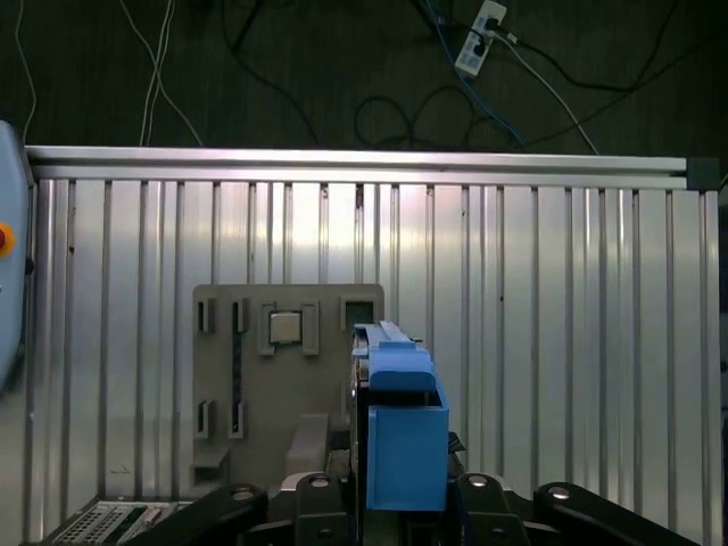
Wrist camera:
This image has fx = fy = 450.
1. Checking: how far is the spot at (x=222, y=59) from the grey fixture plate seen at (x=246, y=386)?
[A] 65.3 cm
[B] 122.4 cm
B
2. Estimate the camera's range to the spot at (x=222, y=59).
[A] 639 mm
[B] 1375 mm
B
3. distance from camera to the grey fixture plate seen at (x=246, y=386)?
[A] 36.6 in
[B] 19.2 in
B
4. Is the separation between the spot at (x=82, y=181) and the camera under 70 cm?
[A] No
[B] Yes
B
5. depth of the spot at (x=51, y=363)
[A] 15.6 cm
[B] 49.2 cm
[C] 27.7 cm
B
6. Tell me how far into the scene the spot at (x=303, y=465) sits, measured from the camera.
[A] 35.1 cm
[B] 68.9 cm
A
